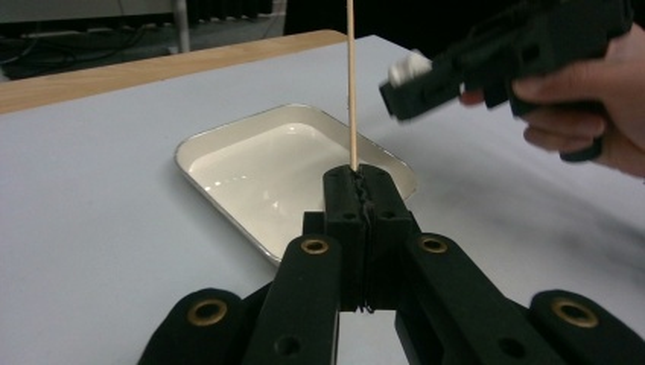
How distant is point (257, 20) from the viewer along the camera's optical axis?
235.5 centimetres

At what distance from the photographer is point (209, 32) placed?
202.5cm

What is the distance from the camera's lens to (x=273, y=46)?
0.525 meters

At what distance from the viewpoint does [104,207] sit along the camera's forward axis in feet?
0.707

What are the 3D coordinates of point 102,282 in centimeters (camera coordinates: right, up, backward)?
(-12.0, -5.4, -17.9)

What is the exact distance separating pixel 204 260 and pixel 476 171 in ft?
0.870

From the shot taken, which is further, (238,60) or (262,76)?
(238,60)

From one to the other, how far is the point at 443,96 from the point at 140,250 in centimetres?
20.2

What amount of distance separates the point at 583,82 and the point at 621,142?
61 mm

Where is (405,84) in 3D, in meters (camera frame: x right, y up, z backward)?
(0.048, 0.057, -0.191)

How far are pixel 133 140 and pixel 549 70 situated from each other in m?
0.289

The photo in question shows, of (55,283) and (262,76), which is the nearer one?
(55,283)

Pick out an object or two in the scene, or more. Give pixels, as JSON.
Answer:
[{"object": "skewer", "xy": [352, 82]}]

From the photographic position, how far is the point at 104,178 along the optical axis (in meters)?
0.234

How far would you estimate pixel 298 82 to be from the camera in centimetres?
40.1

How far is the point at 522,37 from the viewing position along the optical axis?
0.161m

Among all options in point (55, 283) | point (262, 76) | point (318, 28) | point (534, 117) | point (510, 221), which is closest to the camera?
point (55, 283)

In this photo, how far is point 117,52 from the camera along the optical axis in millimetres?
1657
